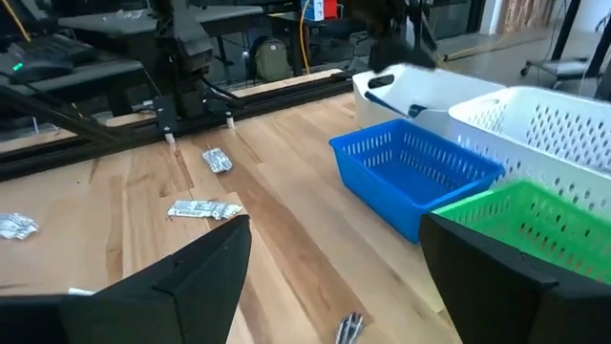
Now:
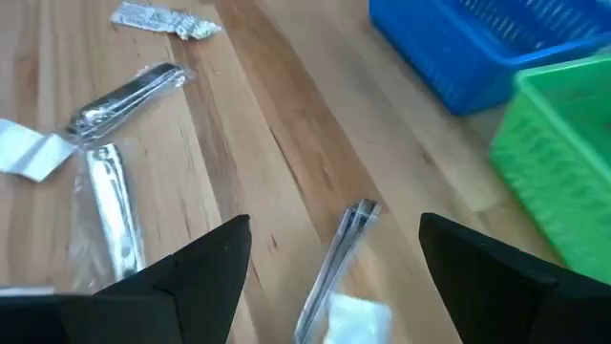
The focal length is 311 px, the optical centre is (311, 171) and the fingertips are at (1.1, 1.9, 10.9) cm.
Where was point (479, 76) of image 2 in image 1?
[413, 217]
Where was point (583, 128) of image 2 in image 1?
[500, 236]
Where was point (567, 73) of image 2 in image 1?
[471, 204]
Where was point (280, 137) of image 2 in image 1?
[289, 278]
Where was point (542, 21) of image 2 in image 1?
[454, 169]
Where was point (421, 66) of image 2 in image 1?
[380, 212]
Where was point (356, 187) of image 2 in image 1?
[347, 306]
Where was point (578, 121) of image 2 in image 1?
[494, 232]
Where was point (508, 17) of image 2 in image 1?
[435, 169]
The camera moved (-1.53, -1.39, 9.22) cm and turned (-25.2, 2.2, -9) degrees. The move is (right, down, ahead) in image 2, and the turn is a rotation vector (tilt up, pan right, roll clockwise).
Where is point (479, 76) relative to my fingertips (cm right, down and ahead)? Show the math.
Same point in image 1: (413, 217)
Lens distortion: small
Corrected for the turn = (413, 217) rotated by (25.2, -2.2, 9) degrees = (404, 93)
Disparity in x = 404 - 479 = -75 px
Pixels from centre = 404 - 311 = 93 px
Depth = (focal length * move right - pixels from centre * move ahead) / disparity = (311 * (-1.53) - 93 * 9.22) / (-75) = (-475.83 - 857.46) / (-75) = -1333.29 / (-75) = 17.8 cm
Right of the camera = (x - centre x) * depth / focal length = (479 - 311) * 17.8 / 311 = 9.6 cm
Down from the camera = (y - centre y) * depth / focal length = (76 - 171) * 17.8 / 311 = -5.4 cm
From the fingertips = (right, down, depth) - fingertips = (9.6, -5.4, 17.8) - (1.1, 1.9, 10.9) = (8.5, -7.3, 6.9) cm
Is that point where the fingertips would close? no
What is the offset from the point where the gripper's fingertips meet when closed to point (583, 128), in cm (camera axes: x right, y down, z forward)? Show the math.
Same point in image 1: (500, 236)
Lens distortion: small
Corrected for the turn = (500, 236) rotated by (25.2, -2.2, 9) degrees = (480, 125)
Disparity in x = 480 - 583 = -103 px
Pixels from centre = 480 - 311 = 169 px
Depth = (focal length * move right - pixels from centre * move ahead) / disparity = (311 * (-1.53) - 169 * 9.22) / (-103) = (-475.83 - 1558.18) / (-103) = -2034.01 / (-103) = 19.7 cm
Right of the camera: about 17.5 cm
Down from the camera: about -2.8 cm
From the fingertips = (right, down, depth) - fingertips = (17.5, -2.8, 19.7) - (1.1, 1.9, 10.9) = (16.4, -4.7, 8.8) cm
Is that point where the fingertips would close? no
